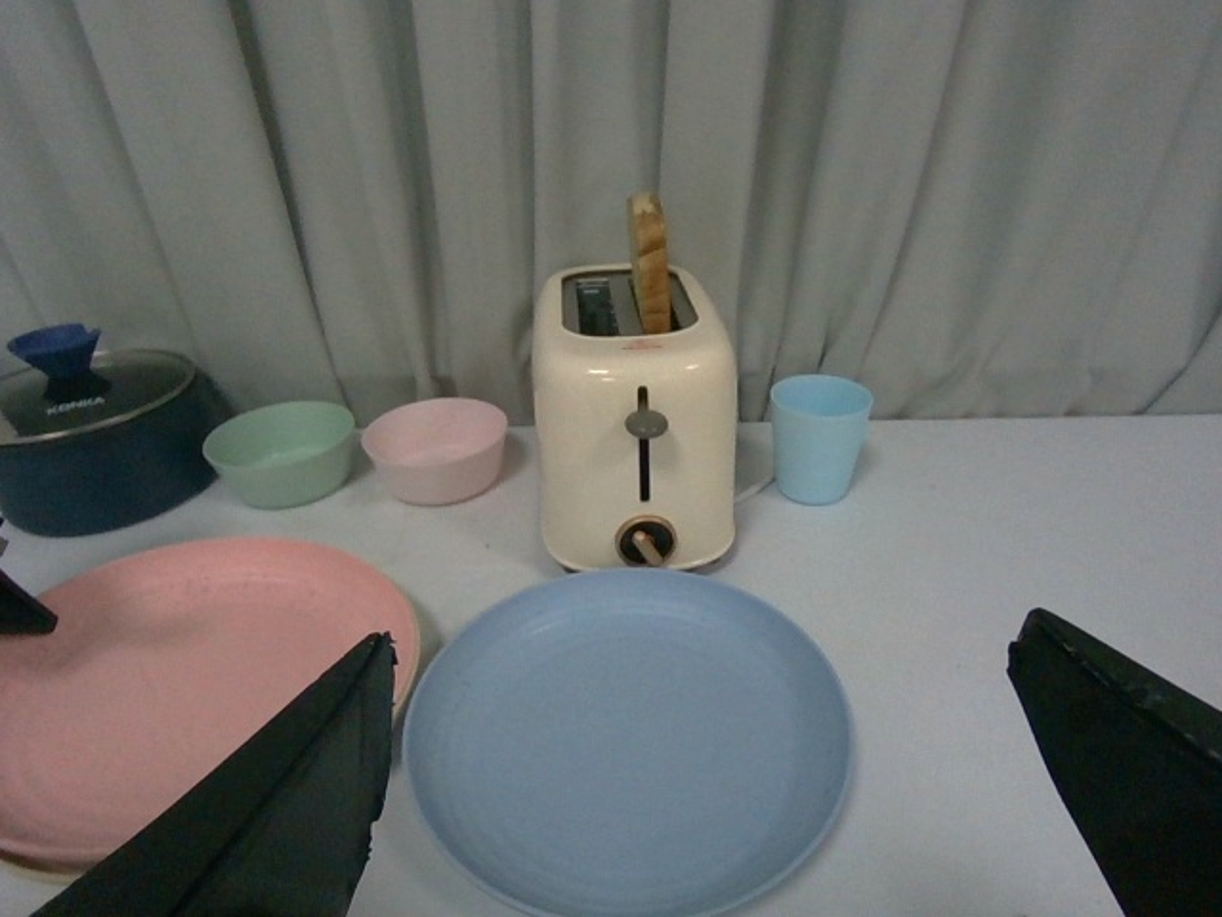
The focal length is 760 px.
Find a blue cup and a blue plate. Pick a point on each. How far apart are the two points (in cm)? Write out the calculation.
Blue cup: at (821, 436), depth ≈ 56.5 cm
Blue plate: at (627, 736), depth ≈ 40.8 cm
Offset across the image ≈ 22.3 cm
Depth offset = 56.5 − 40.8 = 15.7 cm
Straight-line distance = √(offset across the image² + depth offset²) = √(22.3² + 15.7²) = 27.3 cm
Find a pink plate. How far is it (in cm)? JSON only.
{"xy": [180, 679], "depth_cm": 44.7}
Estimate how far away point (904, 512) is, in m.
0.592
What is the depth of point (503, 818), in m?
0.368
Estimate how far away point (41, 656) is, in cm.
43.7
